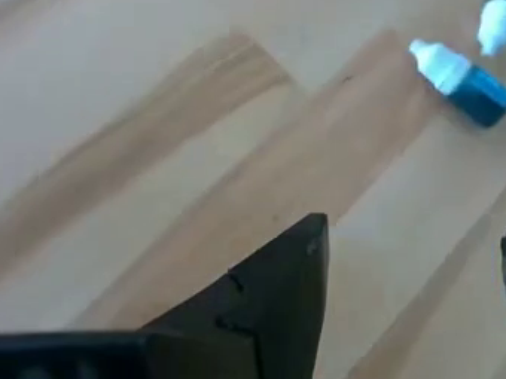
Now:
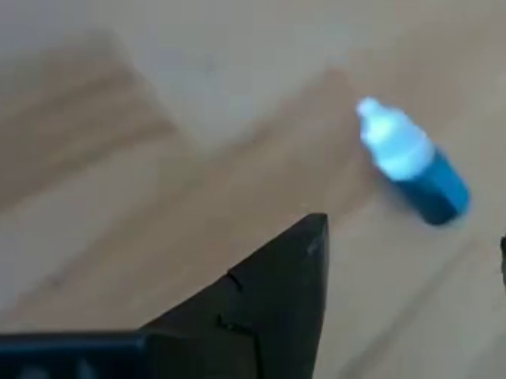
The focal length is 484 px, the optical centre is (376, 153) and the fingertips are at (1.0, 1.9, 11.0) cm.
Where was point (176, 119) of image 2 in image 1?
[285, 76]
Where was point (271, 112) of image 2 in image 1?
[353, 57]
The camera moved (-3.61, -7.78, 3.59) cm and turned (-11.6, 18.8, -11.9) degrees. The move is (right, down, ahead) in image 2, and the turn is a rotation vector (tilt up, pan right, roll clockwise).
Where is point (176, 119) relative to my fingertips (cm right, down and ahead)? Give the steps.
In image 1: (285, 76)
Lens distortion: small
Corrected for the turn = (285, 76) rotated by (11.6, -18.8, 11.9) degrees = (125, -86)
Disparity in y = -86 - 119 = -205 px
Pixels from centre = -86 - 153 = -239 px
Depth = (focal length × move down - pixels from centre × move ahead) / disparity = (484 × (-7.78) - (-239) × 3.59) / (-205) = (-3765.52 - (-858.01)) / (-205) = -2907.51 / (-205) = 14.2 cm
Right of the camera = (x - centre x) × depth / focal length = (176 - 376) × 14.2 / 484 = -5.9 cm
Down from the camera = (y - centre y) × depth / focal length = (119 - 153) × 14.2 / 484 = -1.0 cm
From the fingertips = (right, down, depth) - fingertips = (-5.9, -1.0, 14.2) - (1.0, 1.9, 11.0) = (-6.9, -2.9, 3.2) cm
Between the fingers? no
